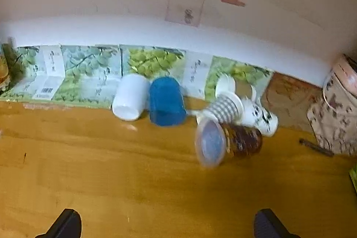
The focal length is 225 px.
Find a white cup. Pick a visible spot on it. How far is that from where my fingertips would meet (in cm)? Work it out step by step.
Where the fingertips would meet: at (164, 207), depth ≈ 13.1 cm
White cup: at (130, 100), depth ≈ 42.8 cm
Ahead = object depth - fingertip depth = 42.8 - 13.1 = 29.7 cm
Right of the fingertips ≈ -6.7 cm
Down from the fingertips ≈ -12.9 cm
Distance = √(ahead² + right² + down²) = √(29.7² + (-6.7)² + (-12.9)²) = 33.1 cm
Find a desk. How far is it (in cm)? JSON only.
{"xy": [128, 197], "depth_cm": 35.7}
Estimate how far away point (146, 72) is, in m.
0.52
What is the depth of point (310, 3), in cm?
32.3
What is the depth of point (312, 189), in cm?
40.2
